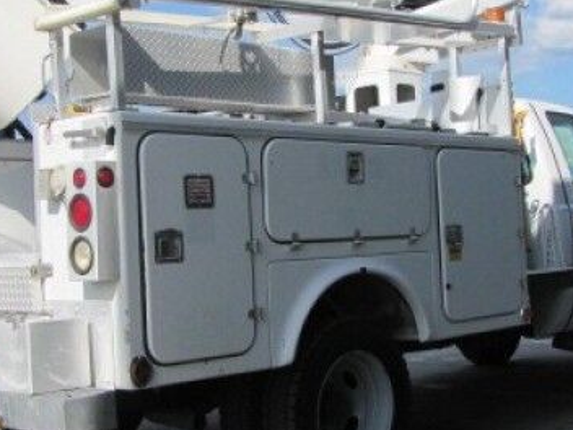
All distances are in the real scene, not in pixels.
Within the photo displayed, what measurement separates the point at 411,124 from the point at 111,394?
2.54 meters

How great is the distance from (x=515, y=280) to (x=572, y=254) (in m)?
1.13

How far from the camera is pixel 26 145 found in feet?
23.1

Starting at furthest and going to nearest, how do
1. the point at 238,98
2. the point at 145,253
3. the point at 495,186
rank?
the point at 495,186 > the point at 238,98 > the point at 145,253

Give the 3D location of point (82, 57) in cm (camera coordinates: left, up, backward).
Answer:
(99, 76, -548)

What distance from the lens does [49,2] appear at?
6.39 metres

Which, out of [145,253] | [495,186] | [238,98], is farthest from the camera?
[495,186]

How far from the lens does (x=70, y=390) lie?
4861mm

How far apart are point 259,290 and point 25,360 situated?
1132 mm

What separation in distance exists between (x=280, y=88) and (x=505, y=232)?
70.9 inches

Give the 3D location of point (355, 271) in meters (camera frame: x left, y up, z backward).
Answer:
(-0.35, -0.29, -5.82)

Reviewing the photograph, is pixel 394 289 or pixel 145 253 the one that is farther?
pixel 394 289

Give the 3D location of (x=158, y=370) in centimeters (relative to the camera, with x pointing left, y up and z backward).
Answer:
(56, -68, -491)

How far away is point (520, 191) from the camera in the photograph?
7.10 meters

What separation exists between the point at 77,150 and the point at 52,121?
0.84 ft

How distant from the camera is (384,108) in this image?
7.79 metres

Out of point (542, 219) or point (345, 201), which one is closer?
point (345, 201)

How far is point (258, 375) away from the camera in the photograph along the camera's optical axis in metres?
5.70

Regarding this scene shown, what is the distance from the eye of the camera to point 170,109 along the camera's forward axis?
5439mm

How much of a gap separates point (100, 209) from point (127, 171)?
198mm

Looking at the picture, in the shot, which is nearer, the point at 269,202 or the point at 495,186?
the point at 269,202

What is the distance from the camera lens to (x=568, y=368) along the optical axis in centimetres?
1089

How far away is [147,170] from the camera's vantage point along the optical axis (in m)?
4.89
